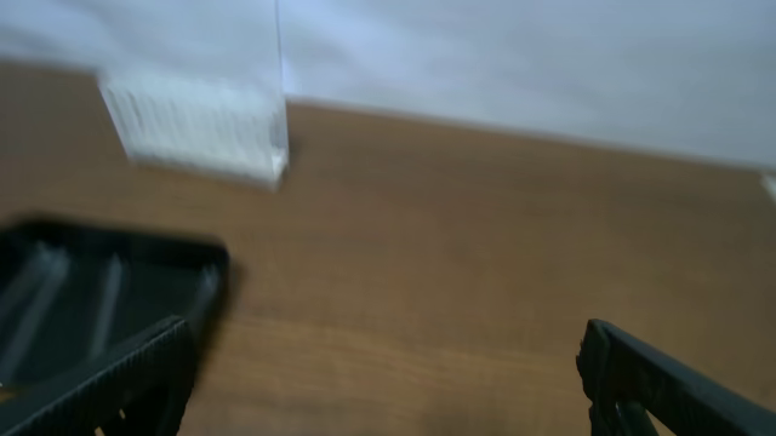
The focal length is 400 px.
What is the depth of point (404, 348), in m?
0.32
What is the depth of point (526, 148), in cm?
56.3
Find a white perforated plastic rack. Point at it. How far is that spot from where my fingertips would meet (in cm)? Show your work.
Where the fingertips would meet: at (387, 343), depth ≈ 9.9 cm
White perforated plastic rack: at (198, 125), depth ≈ 42.7 cm
Ahead = object depth - fingertip depth = 42.7 - 9.9 = 32.8 cm
Right of the fingertips ≈ -20.3 cm
Down from the fingertips ≈ -13.5 cm
Total distance = sqrt(ahead^2 + right^2 + down^2) = sqrt(32.8^2 + (-20.3)^2 + (-13.5)^2) = 40.9 cm
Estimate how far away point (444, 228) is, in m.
0.42
